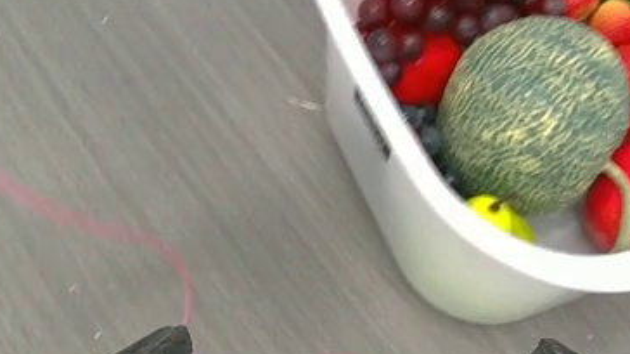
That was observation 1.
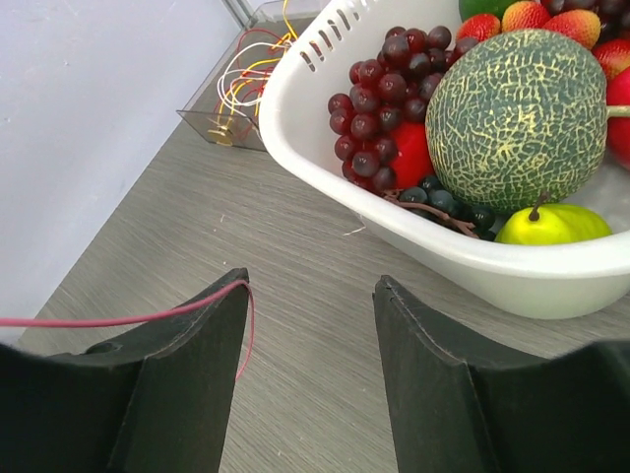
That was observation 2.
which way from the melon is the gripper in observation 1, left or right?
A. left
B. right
A.

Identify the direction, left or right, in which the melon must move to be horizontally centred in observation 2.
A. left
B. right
A.

